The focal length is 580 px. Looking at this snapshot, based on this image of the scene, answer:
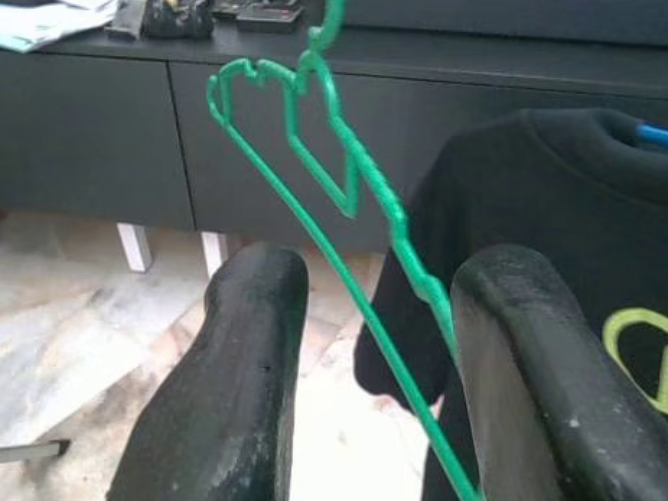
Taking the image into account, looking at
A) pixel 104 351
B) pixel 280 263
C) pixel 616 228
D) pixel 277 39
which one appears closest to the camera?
pixel 280 263

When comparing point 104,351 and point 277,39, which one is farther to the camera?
point 104,351

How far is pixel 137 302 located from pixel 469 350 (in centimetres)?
118.2

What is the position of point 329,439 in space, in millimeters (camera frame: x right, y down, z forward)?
(-8, 306, 939)

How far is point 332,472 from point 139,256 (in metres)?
0.626

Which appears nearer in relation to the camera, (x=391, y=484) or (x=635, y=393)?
(x=635, y=393)

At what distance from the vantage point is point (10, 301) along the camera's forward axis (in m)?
1.205

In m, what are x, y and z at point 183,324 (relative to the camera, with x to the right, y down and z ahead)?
(-0.295, 0.144, 1.140)

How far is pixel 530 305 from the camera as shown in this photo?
0.260 ft

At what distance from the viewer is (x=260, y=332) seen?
74 millimetres

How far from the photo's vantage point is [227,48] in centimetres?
84.1

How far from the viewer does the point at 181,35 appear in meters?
0.880

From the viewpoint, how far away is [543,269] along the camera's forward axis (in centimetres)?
8.9

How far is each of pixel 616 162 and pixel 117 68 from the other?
2.613 feet

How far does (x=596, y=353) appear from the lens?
0.071 meters

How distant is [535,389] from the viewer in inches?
2.64

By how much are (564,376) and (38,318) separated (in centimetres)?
126.8

